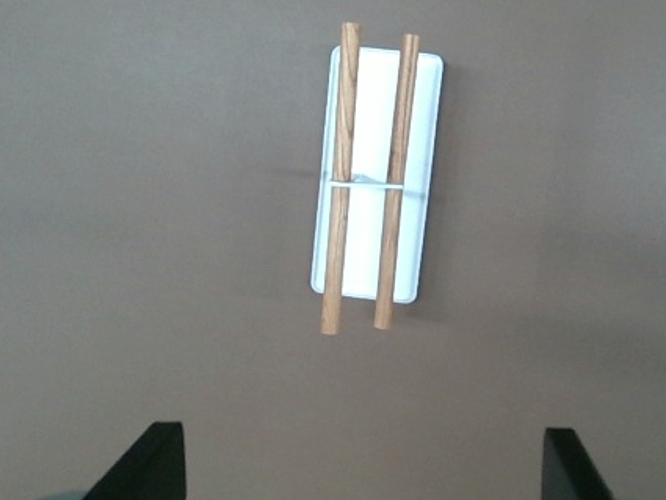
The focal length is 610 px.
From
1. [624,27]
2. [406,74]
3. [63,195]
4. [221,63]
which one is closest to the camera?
[406,74]

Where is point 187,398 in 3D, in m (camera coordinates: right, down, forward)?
(-0.151, 0.156, 0.661)

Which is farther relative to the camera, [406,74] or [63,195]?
[63,195]

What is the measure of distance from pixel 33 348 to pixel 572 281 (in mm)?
563

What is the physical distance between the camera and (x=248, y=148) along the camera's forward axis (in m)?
0.608

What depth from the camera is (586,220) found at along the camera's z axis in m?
0.566

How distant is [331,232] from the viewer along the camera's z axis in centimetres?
47.5

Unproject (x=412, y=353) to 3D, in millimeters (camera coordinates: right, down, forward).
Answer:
(82, 105, 615)

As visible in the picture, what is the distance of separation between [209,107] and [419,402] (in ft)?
1.189

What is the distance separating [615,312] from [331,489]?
1.139 feet

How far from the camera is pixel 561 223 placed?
0.571 meters

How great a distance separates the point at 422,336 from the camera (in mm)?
610

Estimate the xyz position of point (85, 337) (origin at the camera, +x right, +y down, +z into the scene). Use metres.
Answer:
(-0.256, 0.091, 0.668)

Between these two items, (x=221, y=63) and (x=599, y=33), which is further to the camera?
(x=221, y=63)

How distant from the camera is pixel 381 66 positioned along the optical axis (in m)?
0.558

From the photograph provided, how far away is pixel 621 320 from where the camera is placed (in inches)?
22.66

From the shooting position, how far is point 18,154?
0.647 meters

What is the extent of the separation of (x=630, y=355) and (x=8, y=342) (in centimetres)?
64.5

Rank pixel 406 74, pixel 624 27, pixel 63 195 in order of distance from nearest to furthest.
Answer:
pixel 406 74
pixel 624 27
pixel 63 195

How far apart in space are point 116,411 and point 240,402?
0.442ft

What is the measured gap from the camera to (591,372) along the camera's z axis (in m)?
0.588

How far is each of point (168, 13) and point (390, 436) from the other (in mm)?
477

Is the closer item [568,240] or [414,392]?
[568,240]
